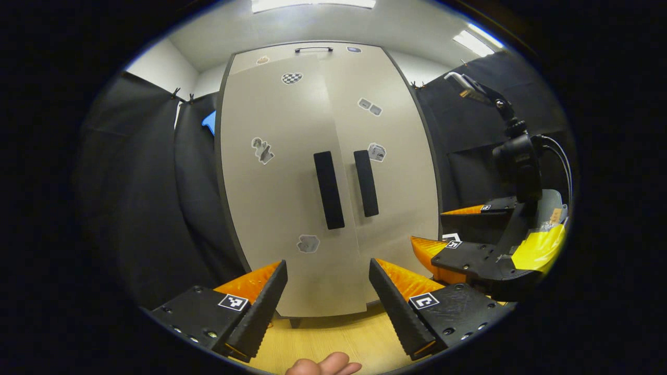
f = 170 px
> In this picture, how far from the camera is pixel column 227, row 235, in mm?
around 802 mm
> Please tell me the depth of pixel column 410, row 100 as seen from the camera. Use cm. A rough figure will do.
around 32 cm
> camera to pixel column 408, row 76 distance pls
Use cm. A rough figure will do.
around 101 cm
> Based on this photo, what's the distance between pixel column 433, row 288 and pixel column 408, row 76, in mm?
around 1628 mm
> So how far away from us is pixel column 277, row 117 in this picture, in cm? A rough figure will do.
around 24 cm
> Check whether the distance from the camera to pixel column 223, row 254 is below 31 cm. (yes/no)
no
